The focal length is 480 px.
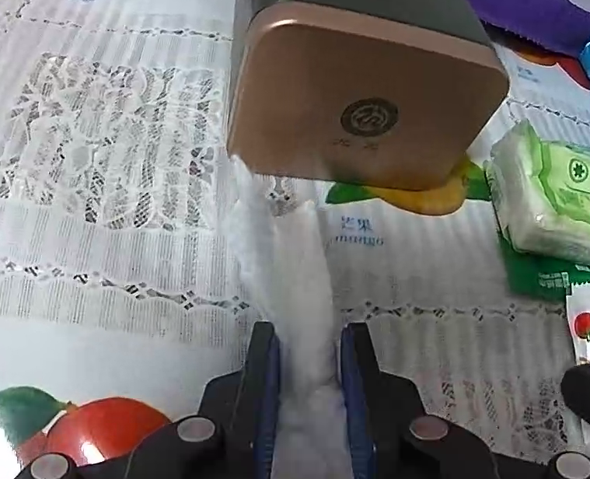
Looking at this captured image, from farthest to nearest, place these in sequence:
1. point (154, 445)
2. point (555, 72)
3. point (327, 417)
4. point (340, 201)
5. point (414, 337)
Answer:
1. point (555, 72)
2. point (340, 201)
3. point (414, 337)
4. point (327, 417)
5. point (154, 445)

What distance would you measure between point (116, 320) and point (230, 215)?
0.161 ft

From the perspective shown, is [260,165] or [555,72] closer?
[260,165]

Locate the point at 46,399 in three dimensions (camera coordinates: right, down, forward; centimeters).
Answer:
(-6.5, 4.2, 10.7)

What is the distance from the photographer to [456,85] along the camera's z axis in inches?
5.19

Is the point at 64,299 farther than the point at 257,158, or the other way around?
the point at 257,158

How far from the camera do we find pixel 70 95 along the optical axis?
158mm

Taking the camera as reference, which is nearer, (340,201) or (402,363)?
(402,363)

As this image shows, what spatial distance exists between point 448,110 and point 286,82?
2.05 inches

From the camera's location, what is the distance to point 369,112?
0.14m

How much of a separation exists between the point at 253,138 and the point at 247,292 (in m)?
0.05

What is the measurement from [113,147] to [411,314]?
0.370ft

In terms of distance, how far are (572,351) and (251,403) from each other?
0.13 m

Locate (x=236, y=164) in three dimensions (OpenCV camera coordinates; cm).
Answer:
(-2.0, -2.5, 15.8)

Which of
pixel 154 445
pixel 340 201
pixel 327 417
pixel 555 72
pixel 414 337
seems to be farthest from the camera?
pixel 555 72

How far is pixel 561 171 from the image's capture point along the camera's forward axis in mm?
158

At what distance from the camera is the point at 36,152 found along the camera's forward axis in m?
0.14

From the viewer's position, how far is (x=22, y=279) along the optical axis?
0.12 meters

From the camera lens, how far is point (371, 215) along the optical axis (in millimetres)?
164

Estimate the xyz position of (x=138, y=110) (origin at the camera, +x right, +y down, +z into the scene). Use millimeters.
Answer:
(-57, -47, 163)

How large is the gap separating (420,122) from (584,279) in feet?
0.30

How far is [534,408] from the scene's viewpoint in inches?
5.52

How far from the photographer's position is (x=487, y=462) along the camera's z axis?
0.07 metres
